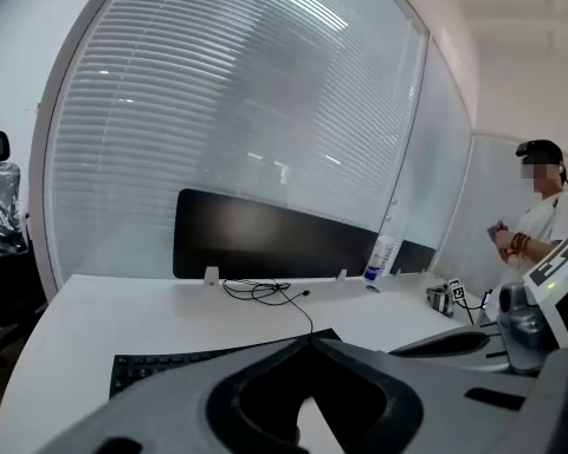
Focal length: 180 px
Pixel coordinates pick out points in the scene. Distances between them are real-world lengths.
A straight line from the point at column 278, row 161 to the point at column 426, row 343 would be 535 mm long.
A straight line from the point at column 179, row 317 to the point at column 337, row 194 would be 624 mm long.
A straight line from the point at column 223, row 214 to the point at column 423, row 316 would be 858 mm long.
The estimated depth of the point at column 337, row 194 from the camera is 656 mm.
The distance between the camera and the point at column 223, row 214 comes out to 456 mm.
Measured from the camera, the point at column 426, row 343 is 102 mm away.
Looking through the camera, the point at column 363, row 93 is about 583 mm away.
